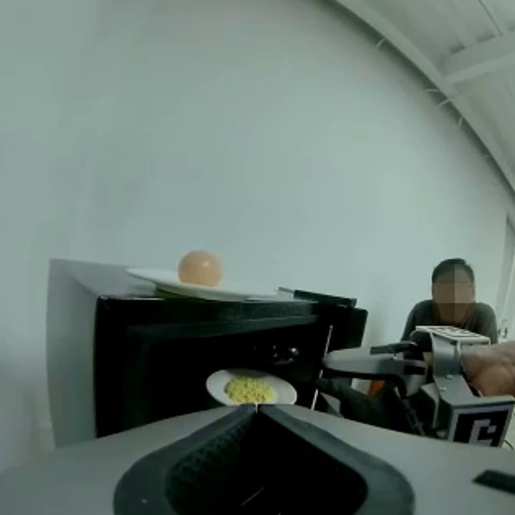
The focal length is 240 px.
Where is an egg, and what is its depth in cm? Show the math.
Location: (199, 269)
Edges: (178, 268), (220, 268)
Apparent span = 220 - 178 = 42 px
True span: about 4.2 cm
Depth = focal length * true span / apparent span = 240 * 4.2 / 42 = 24.0 cm
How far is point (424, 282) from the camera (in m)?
1.628
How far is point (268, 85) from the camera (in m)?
0.945
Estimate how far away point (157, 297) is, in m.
0.180
